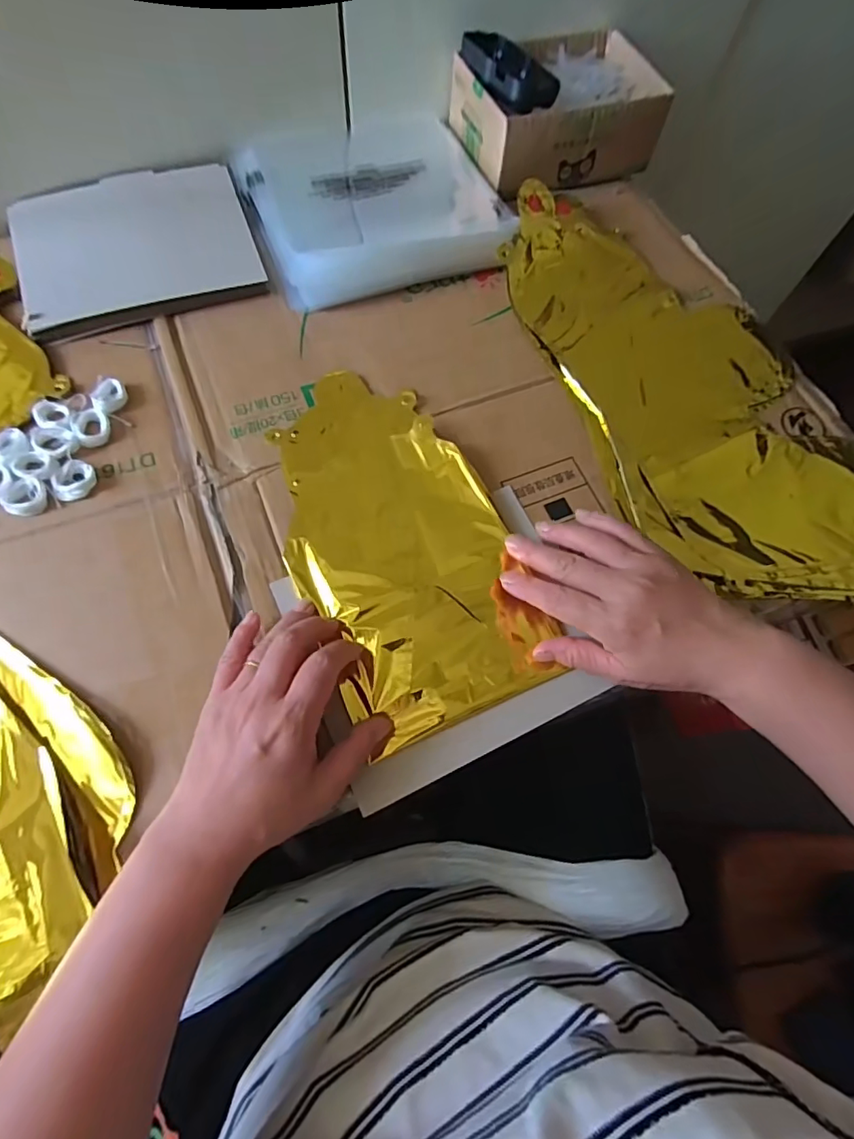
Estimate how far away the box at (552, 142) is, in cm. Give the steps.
Edge pixels: (448, 114), (667, 114)
Physical span ~ 22.9 cm
Span in the image = 667 - 448 = 219 px
Focal length ~ 520 px
Depth = focal length * physical span / span in the image = 520 * 22.9 / 219 = 54.4 cm
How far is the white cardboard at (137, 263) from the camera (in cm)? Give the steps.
Edge pixels: (16, 274), (246, 220)
Physical span ~ 21.2 cm
Span in the image = sqrt((246 - 16)**2 + (274 - 220)**2) = 236 px
Depth = focal length * physical span / span in the image = 520 * 21.2 / 236 = 46.7 cm
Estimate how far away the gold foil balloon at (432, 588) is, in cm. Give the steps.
Edge pixels: (323, 378), (468, 717)
Physical span ~ 26.9 cm
Span in the image = sqrt((468 - 323)**2 + (717 - 378)**2) = 369 px
Depth = focal length * physical span / span in the image = 520 * 26.9 / 369 = 37.9 cm
